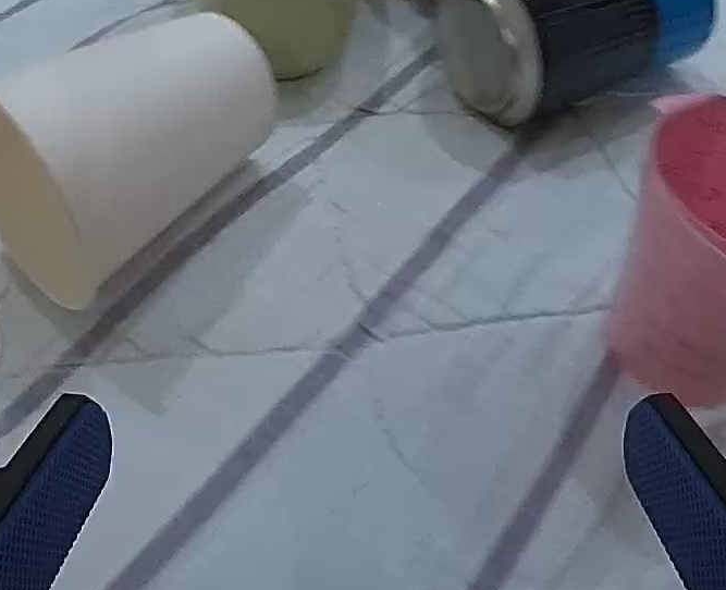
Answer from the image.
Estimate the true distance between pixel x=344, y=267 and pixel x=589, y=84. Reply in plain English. Close to 11.5cm.
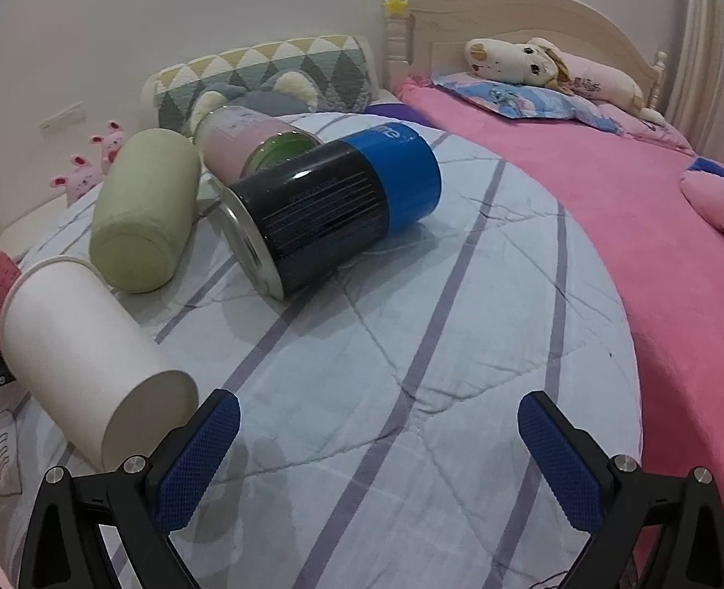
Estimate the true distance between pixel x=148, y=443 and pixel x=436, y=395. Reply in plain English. Close to 11.3cm.
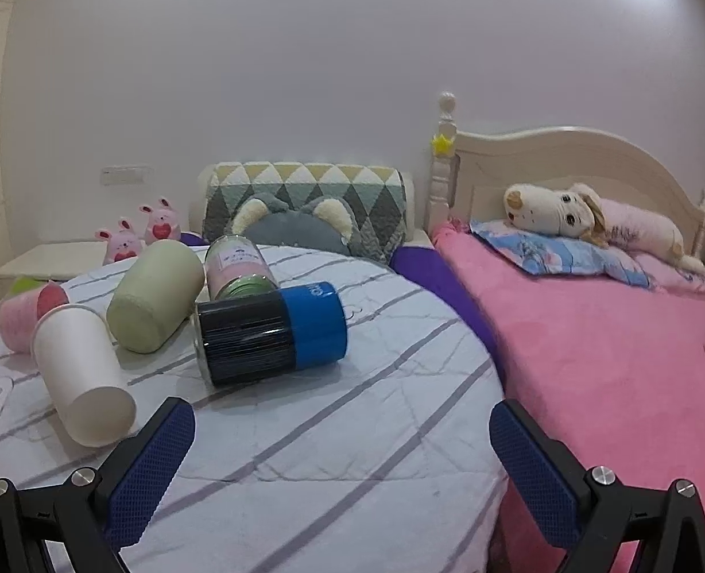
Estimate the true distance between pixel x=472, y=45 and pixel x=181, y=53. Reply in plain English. Close to 108.3cm.
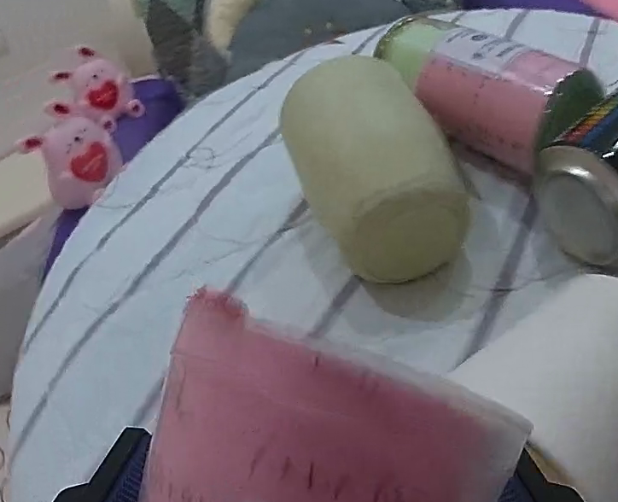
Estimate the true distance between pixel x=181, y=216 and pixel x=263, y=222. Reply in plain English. Close to 6.6cm.
